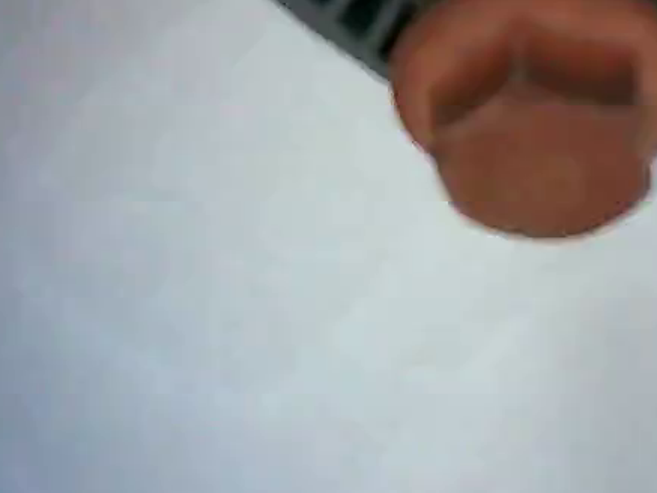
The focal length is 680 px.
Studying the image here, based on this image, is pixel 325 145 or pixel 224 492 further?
pixel 224 492

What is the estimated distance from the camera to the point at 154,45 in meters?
0.169

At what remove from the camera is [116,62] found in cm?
17.3

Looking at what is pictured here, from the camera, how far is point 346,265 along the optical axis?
0.191m

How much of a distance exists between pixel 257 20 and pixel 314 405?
12.4 centimetres

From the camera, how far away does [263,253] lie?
19.5 cm

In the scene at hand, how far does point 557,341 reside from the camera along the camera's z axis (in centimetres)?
19.0

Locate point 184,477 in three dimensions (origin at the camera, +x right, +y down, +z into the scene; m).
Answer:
(-0.054, 0.087, 0.260)

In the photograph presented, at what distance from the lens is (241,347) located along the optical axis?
0.714 feet

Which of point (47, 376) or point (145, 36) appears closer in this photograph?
point (145, 36)

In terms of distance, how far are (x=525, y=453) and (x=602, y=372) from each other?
42 mm

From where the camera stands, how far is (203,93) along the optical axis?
0.173 meters

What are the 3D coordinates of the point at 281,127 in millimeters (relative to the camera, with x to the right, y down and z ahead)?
(-12, -30, 173)

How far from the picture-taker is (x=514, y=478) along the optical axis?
0.223 metres

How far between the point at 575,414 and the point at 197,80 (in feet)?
0.474

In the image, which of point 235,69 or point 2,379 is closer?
point 235,69

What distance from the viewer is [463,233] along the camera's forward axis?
178mm

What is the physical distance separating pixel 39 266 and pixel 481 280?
0.136 metres

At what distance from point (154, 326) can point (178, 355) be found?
0.013 meters

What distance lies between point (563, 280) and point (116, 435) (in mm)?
170

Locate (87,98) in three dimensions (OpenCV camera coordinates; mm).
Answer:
(-62, -38, 180)
